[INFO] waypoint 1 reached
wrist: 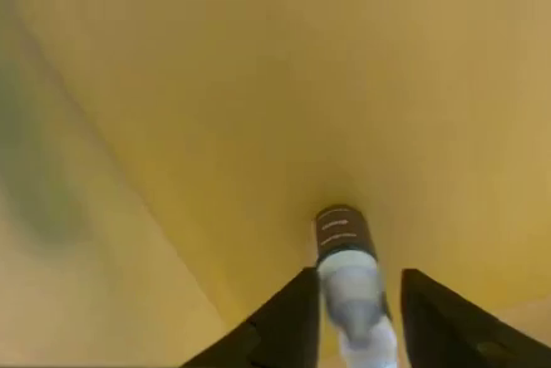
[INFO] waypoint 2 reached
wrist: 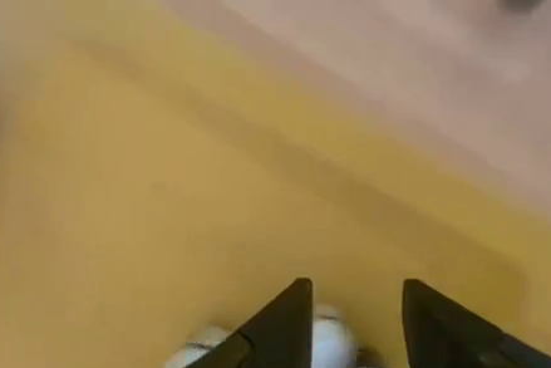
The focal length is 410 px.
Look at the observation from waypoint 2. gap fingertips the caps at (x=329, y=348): 2.2 in
